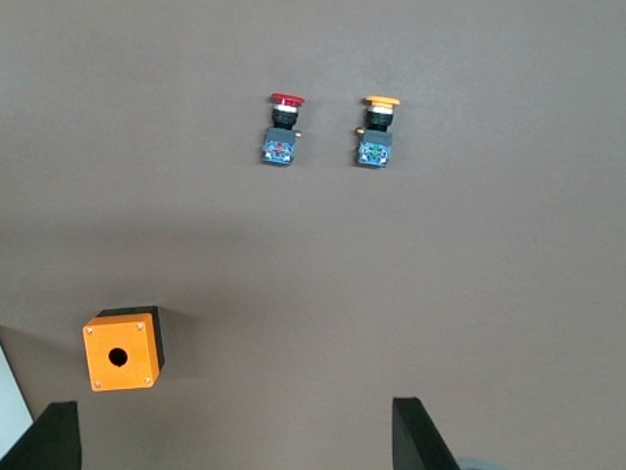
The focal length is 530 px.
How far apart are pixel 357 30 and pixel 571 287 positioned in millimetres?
403

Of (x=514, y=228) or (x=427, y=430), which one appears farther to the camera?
(x=514, y=228)

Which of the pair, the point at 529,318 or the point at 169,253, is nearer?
the point at 169,253

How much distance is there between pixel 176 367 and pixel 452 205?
1.287 ft

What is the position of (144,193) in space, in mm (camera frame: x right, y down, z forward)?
(-201, -50, 621)

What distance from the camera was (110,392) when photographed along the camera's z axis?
66.0 centimetres

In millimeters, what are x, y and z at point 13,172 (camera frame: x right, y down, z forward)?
(-359, -75, 606)

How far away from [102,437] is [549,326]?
0.581 metres

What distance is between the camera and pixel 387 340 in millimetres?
671

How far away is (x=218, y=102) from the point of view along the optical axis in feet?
1.995

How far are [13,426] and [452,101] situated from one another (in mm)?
644

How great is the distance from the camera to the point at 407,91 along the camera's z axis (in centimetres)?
61.9

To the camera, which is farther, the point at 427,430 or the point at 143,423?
the point at 143,423

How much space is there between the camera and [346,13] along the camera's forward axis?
23.60 inches

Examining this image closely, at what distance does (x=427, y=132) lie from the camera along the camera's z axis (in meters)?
0.629

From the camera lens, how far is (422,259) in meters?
0.655

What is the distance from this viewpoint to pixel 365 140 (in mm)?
604

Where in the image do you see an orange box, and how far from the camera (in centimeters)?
(121, 351), 59.9 centimeters
